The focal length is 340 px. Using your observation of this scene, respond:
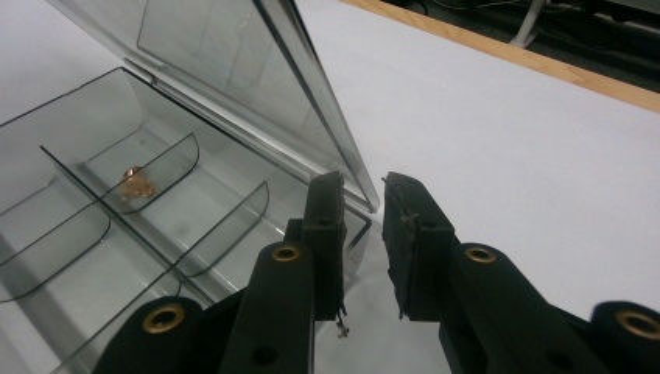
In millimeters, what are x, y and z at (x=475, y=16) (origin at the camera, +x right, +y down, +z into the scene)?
(701, -817, 1613)

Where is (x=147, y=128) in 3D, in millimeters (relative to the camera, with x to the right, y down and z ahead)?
(-126, -40, 232)

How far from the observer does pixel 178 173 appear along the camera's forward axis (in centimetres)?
20.3

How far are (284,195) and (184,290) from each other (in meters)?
0.065

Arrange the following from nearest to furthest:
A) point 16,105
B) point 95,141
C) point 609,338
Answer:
point 609,338 < point 95,141 < point 16,105

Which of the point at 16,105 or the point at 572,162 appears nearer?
the point at 572,162

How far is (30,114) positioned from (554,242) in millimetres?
291

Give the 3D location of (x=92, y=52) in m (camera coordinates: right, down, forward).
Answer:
(-0.208, -0.118, 0.295)

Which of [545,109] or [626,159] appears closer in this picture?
[626,159]

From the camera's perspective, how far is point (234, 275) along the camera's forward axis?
0.555 feet

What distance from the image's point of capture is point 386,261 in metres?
0.178

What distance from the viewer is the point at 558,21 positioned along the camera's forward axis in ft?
5.157

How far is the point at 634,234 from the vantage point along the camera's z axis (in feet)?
0.623

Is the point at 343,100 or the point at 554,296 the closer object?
the point at 554,296

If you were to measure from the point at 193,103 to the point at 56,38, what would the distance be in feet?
0.768

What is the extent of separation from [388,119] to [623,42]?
5.981 ft

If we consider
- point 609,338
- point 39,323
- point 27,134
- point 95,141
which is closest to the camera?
point 609,338

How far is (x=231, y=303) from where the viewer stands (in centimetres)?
6.7

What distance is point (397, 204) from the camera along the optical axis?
8.8cm

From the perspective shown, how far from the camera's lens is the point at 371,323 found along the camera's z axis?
0.519 feet

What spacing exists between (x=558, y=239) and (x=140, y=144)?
0.262 metres

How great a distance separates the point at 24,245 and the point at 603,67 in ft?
6.001

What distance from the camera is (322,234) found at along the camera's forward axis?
75 mm
